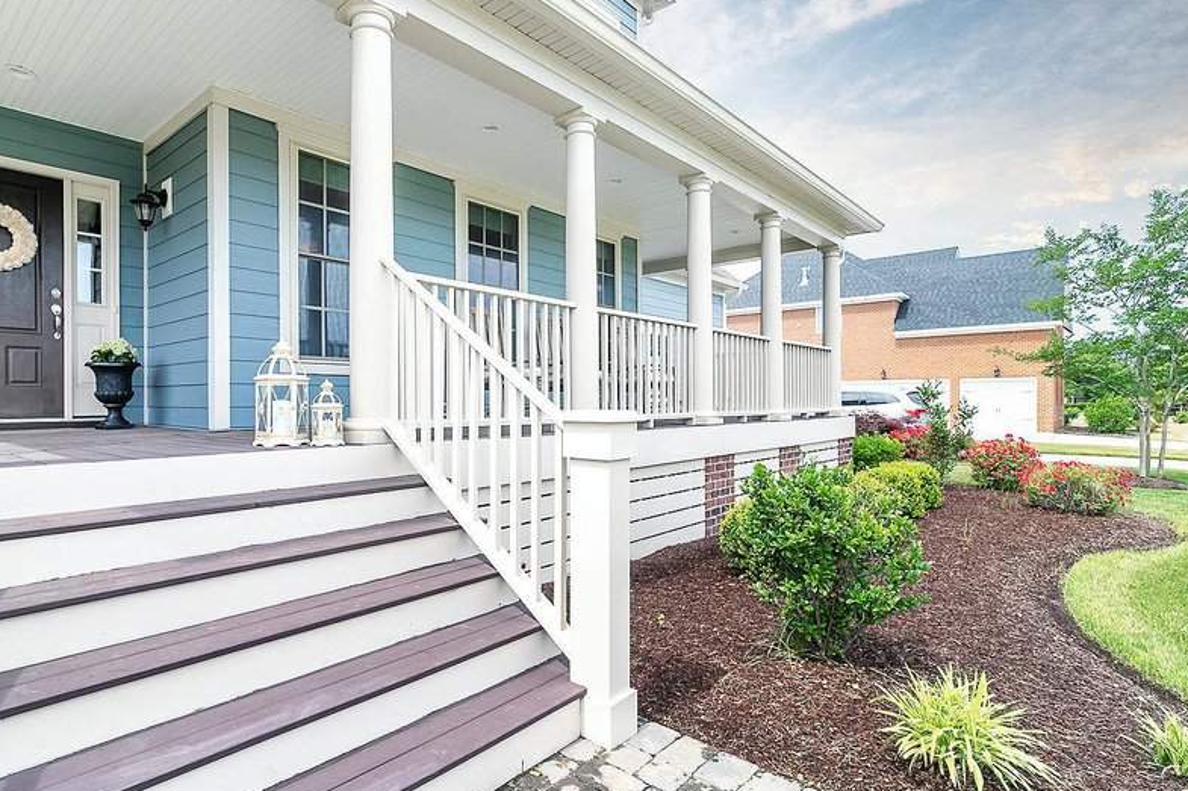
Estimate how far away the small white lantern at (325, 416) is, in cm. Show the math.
Edge pixels: (327, 379), (327, 446)
Real span: about 36.6 cm
Span in the image = 446 - 379 = 67 px
Focal length: about 640 px
Depth = focal length * real span / span in the image = 640 * 36.6 / 67 = 349.6 cm
